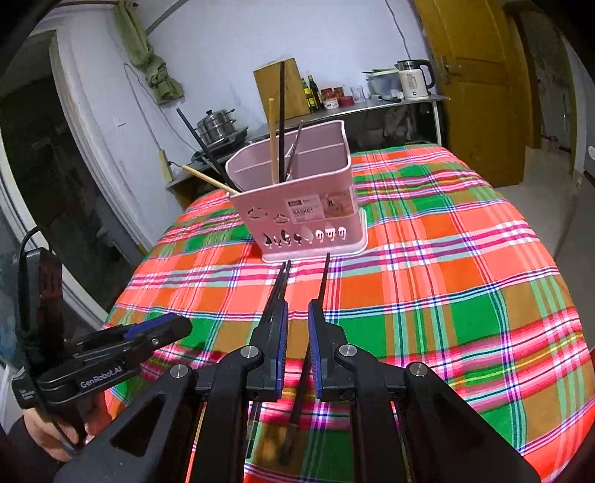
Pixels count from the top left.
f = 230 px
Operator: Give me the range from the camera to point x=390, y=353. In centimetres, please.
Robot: 16.7 centimetres.
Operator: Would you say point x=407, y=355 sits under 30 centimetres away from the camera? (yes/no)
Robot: yes
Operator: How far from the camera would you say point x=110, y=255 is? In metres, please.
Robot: Estimated at 2.225 metres.
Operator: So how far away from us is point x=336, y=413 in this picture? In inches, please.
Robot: 5.6 inches, roughly.
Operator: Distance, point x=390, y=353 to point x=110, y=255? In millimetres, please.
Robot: That's roughly 3210 millimetres.
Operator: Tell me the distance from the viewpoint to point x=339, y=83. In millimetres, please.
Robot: Point x=339, y=83 sits about 1247 millimetres away.
